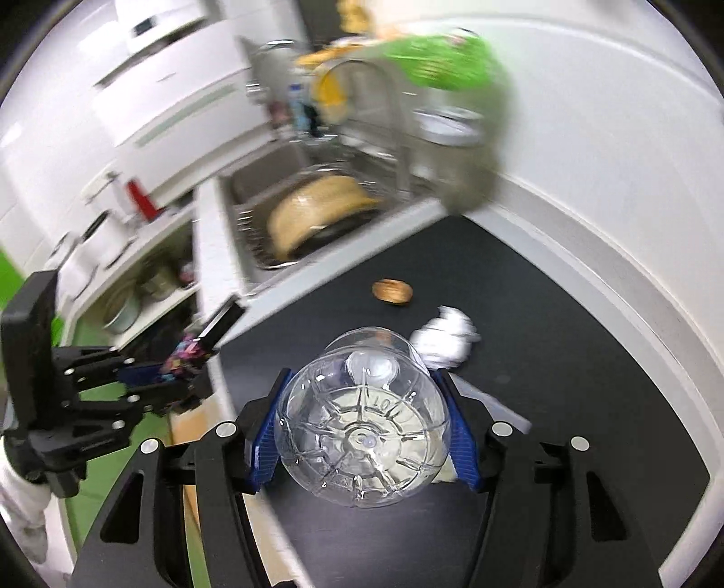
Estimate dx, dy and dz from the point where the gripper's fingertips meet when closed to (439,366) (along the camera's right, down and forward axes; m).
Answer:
(0.073, 0.022, 0.134)

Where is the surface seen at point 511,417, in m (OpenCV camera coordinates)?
(0.145, 0.109, 0.232)

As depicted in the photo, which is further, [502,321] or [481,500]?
[502,321]

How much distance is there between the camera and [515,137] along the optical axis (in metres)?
0.32

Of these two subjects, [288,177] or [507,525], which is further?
[288,177]

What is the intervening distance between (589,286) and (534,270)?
0.09 metres

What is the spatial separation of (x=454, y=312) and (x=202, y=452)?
0.835ft

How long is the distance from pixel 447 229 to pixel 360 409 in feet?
1.26

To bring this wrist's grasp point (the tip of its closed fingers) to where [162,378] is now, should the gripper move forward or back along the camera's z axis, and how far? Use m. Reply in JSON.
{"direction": "forward", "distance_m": 0.042}

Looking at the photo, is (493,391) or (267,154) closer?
(493,391)

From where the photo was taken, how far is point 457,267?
36.7cm

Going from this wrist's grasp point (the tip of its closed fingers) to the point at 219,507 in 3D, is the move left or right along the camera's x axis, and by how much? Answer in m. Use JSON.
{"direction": "left", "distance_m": 0.033}

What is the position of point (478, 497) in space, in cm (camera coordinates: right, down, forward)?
(10.7, 17.9, 20.1)

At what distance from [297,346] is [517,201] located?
1.334 ft

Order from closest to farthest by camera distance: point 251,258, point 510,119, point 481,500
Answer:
point 481,500
point 510,119
point 251,258

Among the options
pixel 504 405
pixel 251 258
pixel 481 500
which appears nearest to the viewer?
pixel 481 500

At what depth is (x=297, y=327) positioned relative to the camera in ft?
1.19

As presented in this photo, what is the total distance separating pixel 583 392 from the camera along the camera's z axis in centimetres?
22.7

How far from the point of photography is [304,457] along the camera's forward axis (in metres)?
0.09

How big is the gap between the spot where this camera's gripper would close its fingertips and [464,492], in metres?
0.18

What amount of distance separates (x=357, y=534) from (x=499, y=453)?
0.749 feet

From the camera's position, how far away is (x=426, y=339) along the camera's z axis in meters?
0.27

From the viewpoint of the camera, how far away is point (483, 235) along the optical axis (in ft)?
1.29

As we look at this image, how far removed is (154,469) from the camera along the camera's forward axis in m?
0.05

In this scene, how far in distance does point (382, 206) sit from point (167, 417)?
5.247 ft

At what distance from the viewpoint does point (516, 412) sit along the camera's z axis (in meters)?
0.24

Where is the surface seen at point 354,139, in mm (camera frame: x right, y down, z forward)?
(-29, -508, 737)
